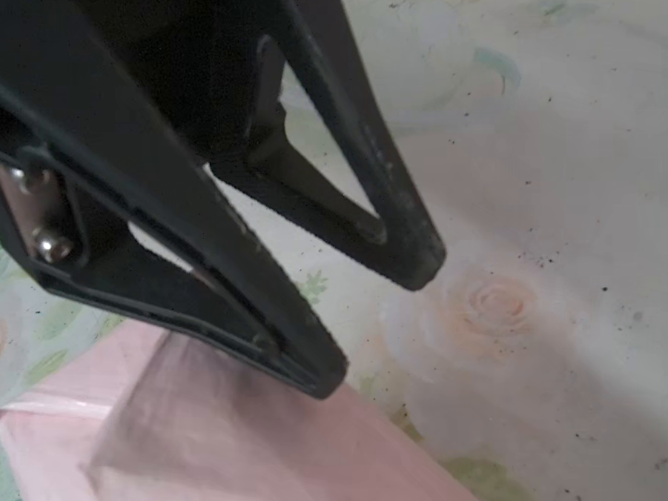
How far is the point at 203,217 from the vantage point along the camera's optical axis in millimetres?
83

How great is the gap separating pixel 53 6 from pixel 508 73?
1.114 feet

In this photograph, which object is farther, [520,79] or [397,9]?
[397,9]

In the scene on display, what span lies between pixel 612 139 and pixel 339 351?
0.922 feet

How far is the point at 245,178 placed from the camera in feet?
0.482

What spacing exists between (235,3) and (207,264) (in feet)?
0.199

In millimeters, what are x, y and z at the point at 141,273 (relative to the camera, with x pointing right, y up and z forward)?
(-44, -6, 113)

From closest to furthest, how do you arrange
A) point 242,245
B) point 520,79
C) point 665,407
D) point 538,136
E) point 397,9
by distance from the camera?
point 242,245, point 665,407, point 538,136, point 520,79, point 397,9

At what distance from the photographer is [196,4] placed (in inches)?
4.64

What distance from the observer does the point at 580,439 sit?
214 mm

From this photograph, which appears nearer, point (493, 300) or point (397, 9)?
point (493, 300)

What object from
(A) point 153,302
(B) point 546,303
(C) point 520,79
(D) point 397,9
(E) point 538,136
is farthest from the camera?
(D) point 397,9

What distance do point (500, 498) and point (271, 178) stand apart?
6.45 inches

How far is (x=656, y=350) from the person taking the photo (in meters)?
0.229

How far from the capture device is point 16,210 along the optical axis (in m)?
0.100

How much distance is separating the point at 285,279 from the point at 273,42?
5.8cm

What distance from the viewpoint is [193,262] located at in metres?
0.088

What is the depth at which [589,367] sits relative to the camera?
0.233 meters

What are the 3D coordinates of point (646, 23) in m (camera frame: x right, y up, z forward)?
(0.201, 0.132, 0.360)

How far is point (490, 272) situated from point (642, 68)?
165 mm

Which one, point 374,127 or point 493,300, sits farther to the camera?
point 493,300

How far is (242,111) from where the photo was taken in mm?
134

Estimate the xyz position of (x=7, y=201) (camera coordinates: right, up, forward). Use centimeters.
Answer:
(-6.4, 0.8, 9.8)
